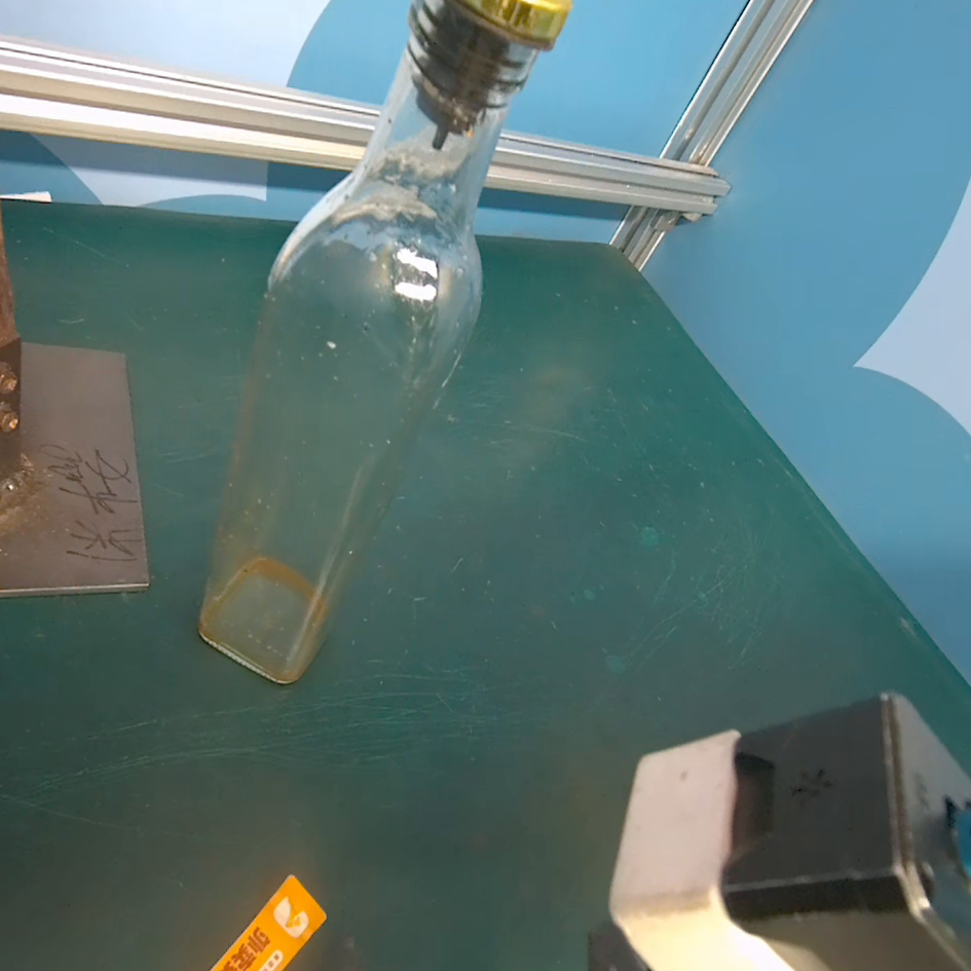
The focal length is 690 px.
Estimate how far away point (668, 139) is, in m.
0.669
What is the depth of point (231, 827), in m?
0.276
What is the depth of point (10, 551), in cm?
29.4
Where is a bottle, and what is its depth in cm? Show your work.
Pixel: (373, 285)
Edge pixels: (295, 229), (478, 308)
Size in pixels = √((478 − 295)² + (308 − 229)²) = 199 px
Actual size ≈ 5.2 cm
Distance = focal length × actual size ÷ size in pixels = 690 × 5.2 ÷ 199 = 18.0 cm
